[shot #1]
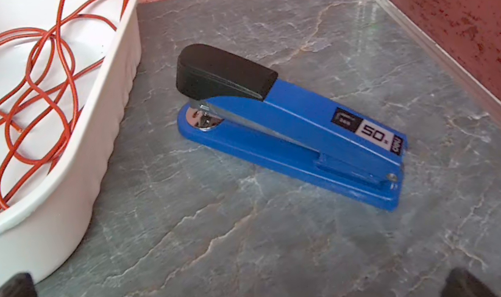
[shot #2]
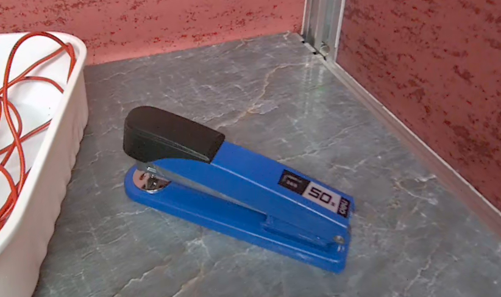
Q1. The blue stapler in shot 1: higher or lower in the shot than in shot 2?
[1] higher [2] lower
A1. [1]

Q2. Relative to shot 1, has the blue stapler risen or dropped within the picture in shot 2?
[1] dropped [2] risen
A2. [1]

